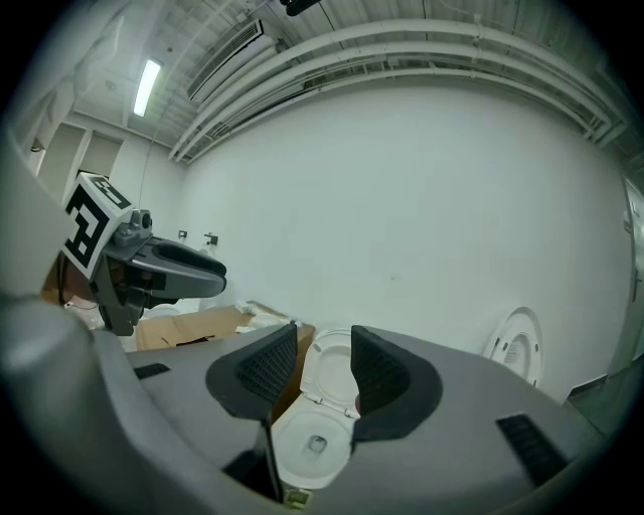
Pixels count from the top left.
- depth of the surface at (305, 333): 81.2 cm.
- range offset the surface at (301, 147) behind the surface at (446, 298): 44.8 cm.
- the seat seen at (327, 373) depth from viewpoint: 60.7 cm.
- camera-to-surface at (249, 123) distance: 136.1 cm.
